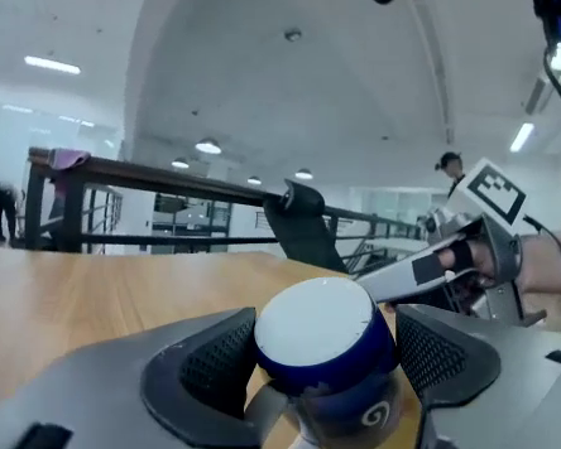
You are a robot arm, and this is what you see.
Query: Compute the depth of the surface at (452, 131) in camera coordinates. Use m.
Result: roughly 3.03 metres
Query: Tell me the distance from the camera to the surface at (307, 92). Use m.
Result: roughly 3.18 metres
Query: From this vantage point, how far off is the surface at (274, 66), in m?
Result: roughly 2.62 metres
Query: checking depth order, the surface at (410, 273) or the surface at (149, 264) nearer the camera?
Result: the surface at (410, 273)
